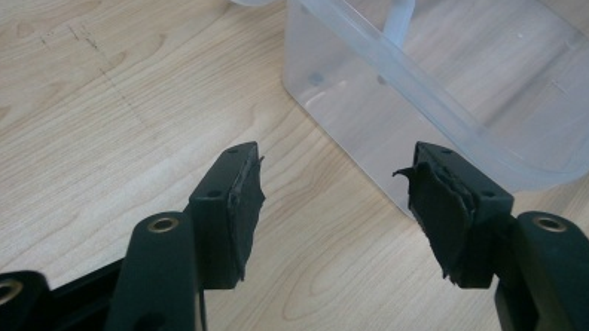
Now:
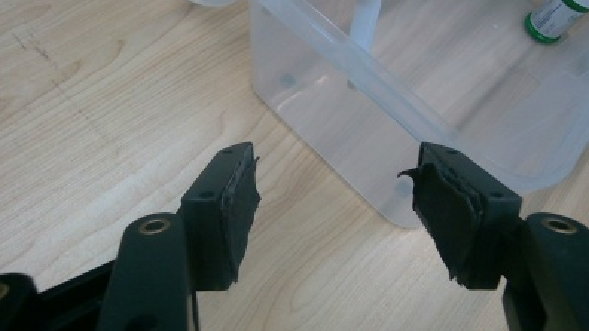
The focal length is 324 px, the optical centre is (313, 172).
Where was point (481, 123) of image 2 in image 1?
[502, 129]
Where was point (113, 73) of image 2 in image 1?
[155, 64]
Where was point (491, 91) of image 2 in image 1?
[513, 98]
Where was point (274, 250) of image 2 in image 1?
[297, 236]
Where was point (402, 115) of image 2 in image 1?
[430, 108]
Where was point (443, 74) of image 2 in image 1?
[466, 80]
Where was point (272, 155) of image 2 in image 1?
[299, 147]
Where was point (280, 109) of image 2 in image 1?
[308, 104]
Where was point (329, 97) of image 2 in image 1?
[358, 92]
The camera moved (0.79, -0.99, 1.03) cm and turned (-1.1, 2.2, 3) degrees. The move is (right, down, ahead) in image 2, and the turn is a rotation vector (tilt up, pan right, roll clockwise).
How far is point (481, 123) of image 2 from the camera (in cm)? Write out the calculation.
Match in image 1: (502, 129)
Lens distortion: small
With the camera's turn undone = (502, 129) rotated by (1.1, -2.2, -3) degrees = (484, 114)
Shift in y = 114 − 123 = -9 px, too small to triangulate
Depth by eye ≈ 26.9 cm
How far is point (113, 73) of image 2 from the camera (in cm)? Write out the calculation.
Match in image 1: (155, 64)
Lens distortion: small
With the camera's turn undone = (155, 64) rotated by (1.1, -2.2, -3) degrees = (132, 64)
Shift in x = 132 − 113 = 19 px
Pixels from centre = 132 − 313 = -181 px
Depth = (focal length × move right − pixels from centre × move ahead) ÷ shift = (324 × 0.79 − (-181) × 1.03) ÷ 19 = (255.96 − (-186.43)) ÷ 19 = 442.39 ÷ 19 = 23.3 cm
